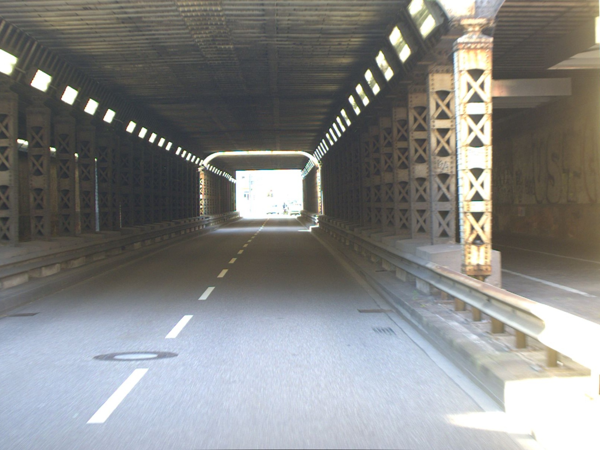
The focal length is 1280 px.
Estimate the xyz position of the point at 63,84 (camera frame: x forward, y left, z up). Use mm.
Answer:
(26772, 4927, 2906)

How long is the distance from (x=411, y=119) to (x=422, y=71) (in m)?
3.36

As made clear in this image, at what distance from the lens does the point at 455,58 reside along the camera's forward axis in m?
20.7

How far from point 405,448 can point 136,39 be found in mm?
17394

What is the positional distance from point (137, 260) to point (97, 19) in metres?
13.7

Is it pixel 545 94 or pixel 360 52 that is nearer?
pixel 360 52

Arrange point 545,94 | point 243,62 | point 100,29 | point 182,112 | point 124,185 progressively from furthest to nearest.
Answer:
point 182,112 → point 124,185 → point 545,94 → point 243,62 → point 100,29

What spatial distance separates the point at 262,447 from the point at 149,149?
38.5 metres

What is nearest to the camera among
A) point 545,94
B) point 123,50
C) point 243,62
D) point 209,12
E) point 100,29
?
point 209,12

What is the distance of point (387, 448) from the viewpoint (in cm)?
833

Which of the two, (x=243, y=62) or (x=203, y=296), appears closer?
(x=203, y=296)

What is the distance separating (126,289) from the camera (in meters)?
24.7

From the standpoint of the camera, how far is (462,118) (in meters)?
20.6

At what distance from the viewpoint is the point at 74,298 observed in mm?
22780

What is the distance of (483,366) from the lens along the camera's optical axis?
443 inches

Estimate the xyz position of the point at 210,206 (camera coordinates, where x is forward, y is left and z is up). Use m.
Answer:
(79.26, 5.50, 1.14)

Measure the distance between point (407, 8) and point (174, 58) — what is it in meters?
8.07

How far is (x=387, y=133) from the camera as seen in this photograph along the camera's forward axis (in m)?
34.4

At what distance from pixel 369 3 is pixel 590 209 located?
18206mm

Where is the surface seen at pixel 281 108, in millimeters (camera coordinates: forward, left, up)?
(43963, 645, 3977)

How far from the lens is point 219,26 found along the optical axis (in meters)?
23.0

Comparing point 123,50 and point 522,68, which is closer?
point 123,50

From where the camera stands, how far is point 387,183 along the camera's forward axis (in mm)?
34420
